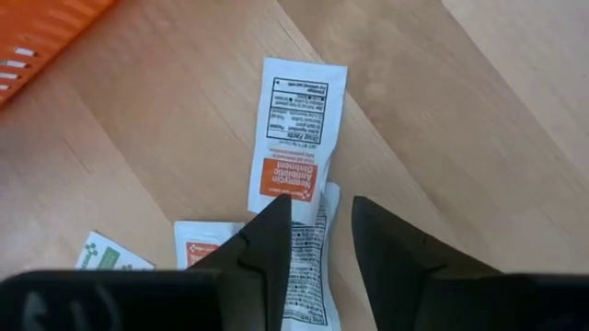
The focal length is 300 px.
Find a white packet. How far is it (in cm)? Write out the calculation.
Location: (304, 86)
Edge pixels: (255, 136), (335, 146)
Size in the image = sqrt((335 - 255)^2 + (146 - 136)^2) = 81 px
Real size: about 3.2 cm
Distance = focal length * real size / size in the image = 300 * 3.2 / 81 = 11.9 cm
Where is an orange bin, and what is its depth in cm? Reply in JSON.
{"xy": [41, 23], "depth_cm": 10.8}
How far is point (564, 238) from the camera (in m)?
0.107
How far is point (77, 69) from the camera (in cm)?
13.1
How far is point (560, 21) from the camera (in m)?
0.106
